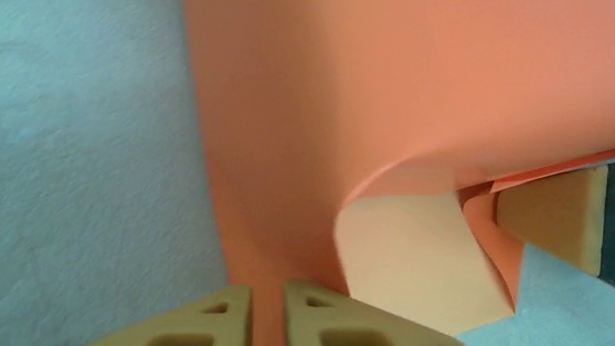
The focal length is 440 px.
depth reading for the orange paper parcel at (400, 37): 3 inches
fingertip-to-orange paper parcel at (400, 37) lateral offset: right 1 inch
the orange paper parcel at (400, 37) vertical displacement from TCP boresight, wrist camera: up 2 inches
